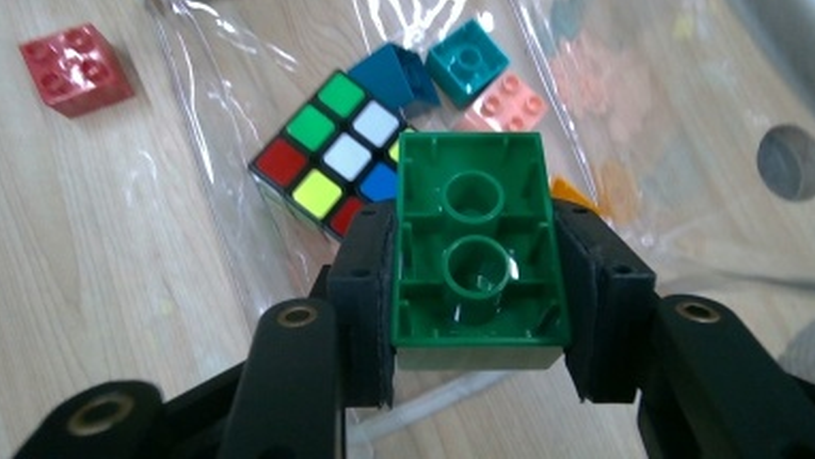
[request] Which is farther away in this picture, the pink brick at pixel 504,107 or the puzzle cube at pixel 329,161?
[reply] The pink brick.
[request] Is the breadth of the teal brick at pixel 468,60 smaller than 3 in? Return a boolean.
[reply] True
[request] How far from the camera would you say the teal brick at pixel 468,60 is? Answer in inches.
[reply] About 9.7 in.
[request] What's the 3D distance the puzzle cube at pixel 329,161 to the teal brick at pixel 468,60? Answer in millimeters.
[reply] About 104 mm.
